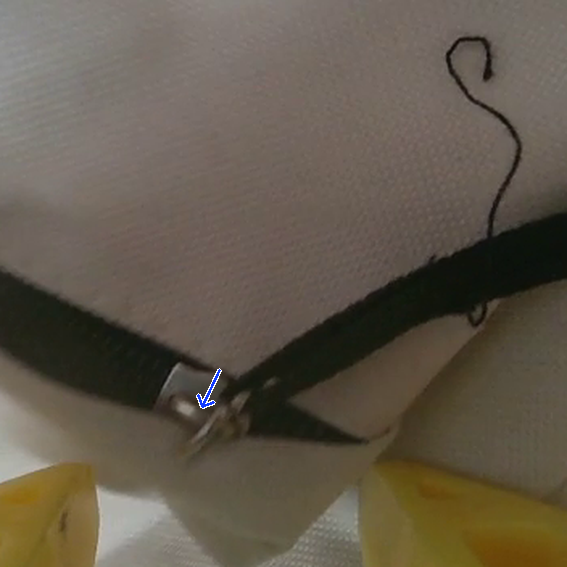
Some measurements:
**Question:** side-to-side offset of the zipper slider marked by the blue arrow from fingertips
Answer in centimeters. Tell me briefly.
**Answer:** Around 0.4 centimetres to the left.

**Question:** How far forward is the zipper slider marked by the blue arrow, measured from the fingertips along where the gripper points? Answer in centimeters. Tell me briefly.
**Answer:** Around 0.6 centimetres forward.

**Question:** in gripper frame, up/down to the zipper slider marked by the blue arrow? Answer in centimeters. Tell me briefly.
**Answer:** 1.1 centimetres up.

